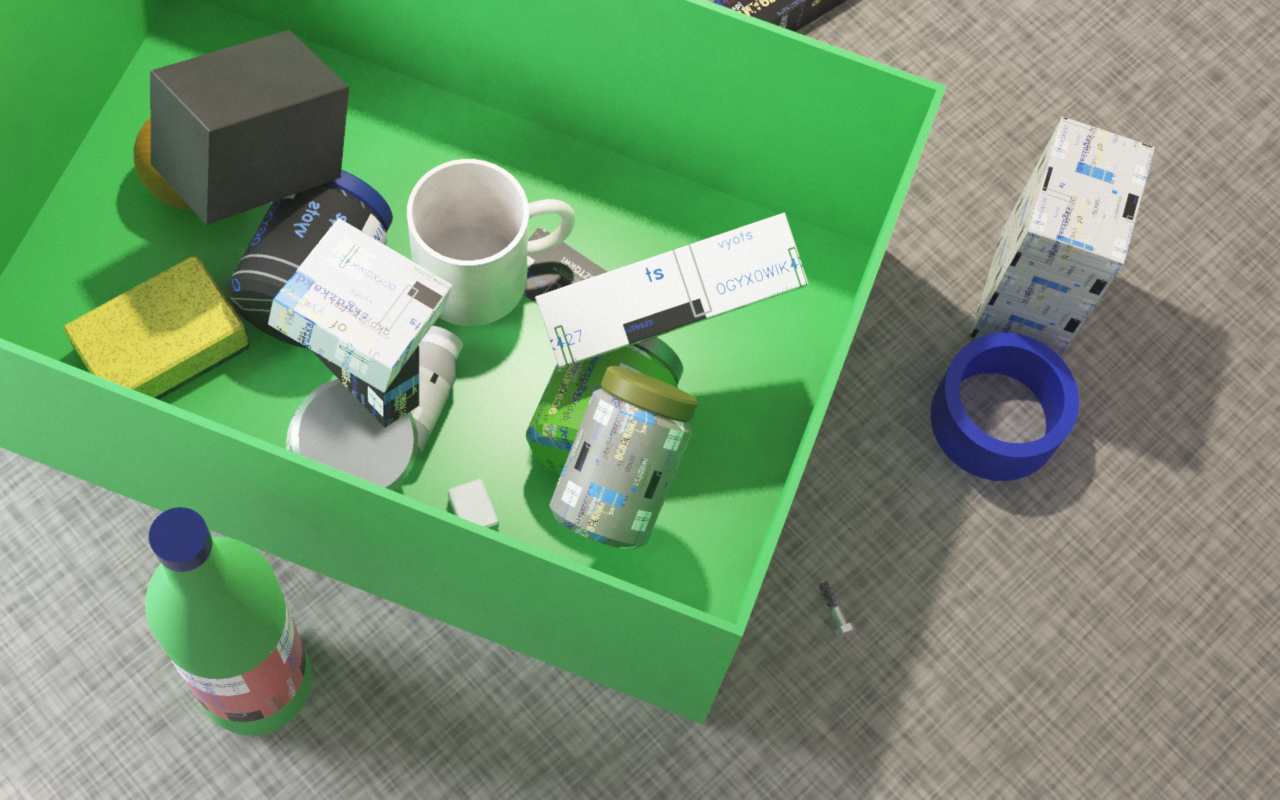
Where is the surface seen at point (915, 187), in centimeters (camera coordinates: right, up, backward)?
(21.5, 16.6, -137.7)

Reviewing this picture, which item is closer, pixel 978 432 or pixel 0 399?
pixel 0 399

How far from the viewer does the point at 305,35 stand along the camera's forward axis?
1385mm

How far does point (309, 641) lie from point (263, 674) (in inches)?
5.54

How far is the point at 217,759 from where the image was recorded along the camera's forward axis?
3.823 feet

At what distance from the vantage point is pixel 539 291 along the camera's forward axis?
4.312 feet

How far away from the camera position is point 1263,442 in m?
1.309

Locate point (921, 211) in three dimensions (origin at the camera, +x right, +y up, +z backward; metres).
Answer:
(0.219, 0.147, -1.368)

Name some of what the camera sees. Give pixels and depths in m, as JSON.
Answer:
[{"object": "bottle", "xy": [225, 625], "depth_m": 0.985}, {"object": "box", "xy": [247, 125], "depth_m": 1.144}]

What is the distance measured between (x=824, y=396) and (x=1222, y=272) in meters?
0.469

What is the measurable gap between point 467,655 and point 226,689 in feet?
0.643

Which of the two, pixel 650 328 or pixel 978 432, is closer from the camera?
pixel 650 328

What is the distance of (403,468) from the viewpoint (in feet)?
3.865

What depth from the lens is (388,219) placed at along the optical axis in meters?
1.277

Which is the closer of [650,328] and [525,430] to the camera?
[650,328]

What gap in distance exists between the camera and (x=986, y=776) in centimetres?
119.6

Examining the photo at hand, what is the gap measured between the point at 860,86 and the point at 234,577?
52.3 cm

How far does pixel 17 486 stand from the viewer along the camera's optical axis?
4.038 feet
